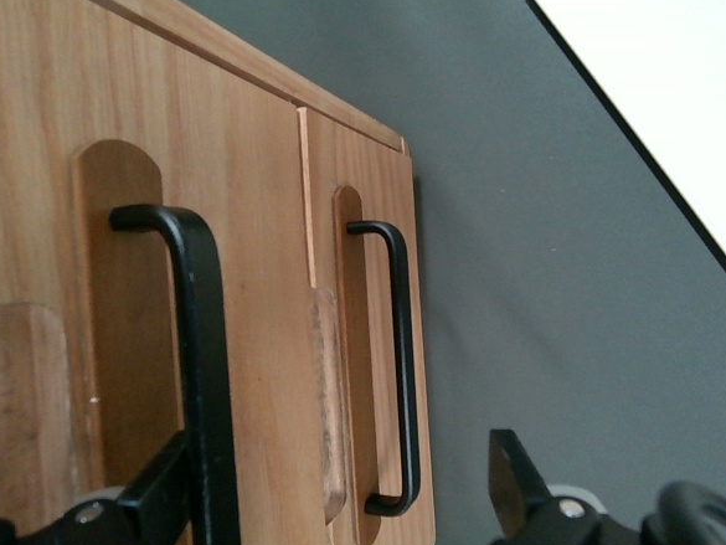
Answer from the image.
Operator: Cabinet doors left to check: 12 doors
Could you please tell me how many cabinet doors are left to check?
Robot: There are 12 doors left to check.
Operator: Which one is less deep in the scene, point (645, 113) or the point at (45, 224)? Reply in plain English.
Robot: The nearer one is the point at (45, 224).
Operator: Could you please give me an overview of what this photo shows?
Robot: The photo shows a light wooden cabinet with two black bar handles, each over a rounded brown strip. Behind it is a plain grey surface, with a bright white area bordered by a dark edge in the upper right. Black gripper parts are visible along the bottom.
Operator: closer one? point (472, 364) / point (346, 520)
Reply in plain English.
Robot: Closer: point (346, 520)
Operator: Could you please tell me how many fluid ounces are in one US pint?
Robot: There are 16 US fluid ounces in one US pint.
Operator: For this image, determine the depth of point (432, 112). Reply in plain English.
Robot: Roughly 39 cm.
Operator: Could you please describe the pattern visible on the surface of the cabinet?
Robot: The surface shows a light brown wood grain with fine streaks.
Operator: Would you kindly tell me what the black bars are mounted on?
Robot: The wooden cabinet fronts.
